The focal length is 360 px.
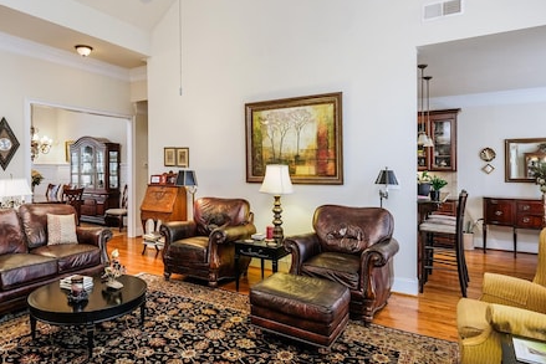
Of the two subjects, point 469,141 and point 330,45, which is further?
point 469,141

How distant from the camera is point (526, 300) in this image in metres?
2.71

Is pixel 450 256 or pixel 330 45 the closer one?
pixel 330 45

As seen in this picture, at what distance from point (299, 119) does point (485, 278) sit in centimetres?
289

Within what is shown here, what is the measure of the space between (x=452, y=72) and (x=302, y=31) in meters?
2.44

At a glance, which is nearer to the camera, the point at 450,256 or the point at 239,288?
the point at 239,288

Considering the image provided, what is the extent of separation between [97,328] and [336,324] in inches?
80.2

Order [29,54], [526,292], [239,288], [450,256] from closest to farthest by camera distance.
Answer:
1. [526,292]
2. [239,288]
3. [29,54]
4. [450,256]

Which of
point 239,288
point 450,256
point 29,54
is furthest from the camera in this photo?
point 450,256

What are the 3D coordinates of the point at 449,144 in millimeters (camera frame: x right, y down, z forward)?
(3392, -729, 7596)

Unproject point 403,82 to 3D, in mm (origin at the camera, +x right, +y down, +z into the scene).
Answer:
(1479, -1150, 4426)

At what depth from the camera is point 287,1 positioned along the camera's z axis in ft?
16.5

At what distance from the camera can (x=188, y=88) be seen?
587cm

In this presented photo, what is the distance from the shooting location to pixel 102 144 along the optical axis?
335 inches

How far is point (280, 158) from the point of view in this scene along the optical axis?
517 centimetres

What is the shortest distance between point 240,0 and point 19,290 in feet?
15.6

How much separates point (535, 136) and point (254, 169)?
16.8 ft

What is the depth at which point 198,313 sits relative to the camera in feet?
11.4

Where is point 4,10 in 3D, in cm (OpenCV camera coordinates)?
(-342, -219, 425)

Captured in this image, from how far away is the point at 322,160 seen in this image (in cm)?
489

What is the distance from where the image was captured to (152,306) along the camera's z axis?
11.9ft

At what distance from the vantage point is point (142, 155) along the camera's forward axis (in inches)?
300

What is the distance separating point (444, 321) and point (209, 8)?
17.1ft
